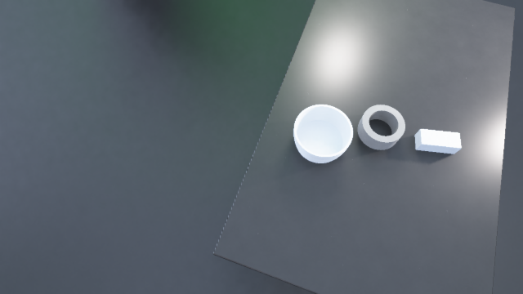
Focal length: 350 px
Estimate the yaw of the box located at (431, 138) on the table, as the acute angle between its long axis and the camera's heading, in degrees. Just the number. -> 83
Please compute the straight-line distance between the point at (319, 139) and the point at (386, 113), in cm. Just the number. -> 19
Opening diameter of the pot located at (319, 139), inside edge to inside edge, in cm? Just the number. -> 14
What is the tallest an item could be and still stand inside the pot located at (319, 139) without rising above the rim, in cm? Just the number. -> 6
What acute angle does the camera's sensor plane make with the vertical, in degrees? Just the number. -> 66
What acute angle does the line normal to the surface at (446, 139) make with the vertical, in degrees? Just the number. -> 0
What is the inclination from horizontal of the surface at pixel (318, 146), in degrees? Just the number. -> 0
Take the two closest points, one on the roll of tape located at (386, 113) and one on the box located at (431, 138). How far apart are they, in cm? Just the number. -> 4
